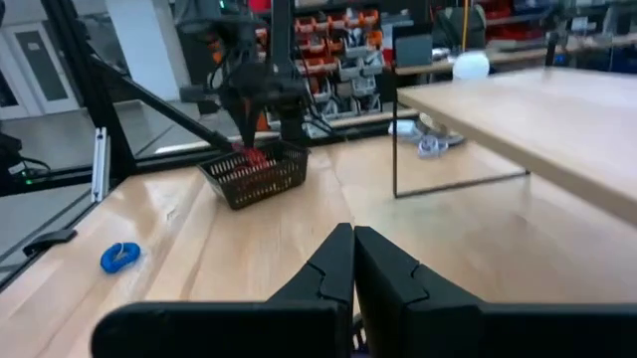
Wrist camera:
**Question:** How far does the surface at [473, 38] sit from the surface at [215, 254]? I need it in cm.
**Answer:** 271.7

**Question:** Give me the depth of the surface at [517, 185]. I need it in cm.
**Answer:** 43.4

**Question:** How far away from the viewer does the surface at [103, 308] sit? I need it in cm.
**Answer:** 32.1

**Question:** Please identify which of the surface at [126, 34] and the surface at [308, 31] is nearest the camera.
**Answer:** surface at [308, 31]

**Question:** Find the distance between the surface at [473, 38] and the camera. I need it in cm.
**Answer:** 245.7

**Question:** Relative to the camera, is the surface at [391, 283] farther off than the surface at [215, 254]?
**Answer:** No.

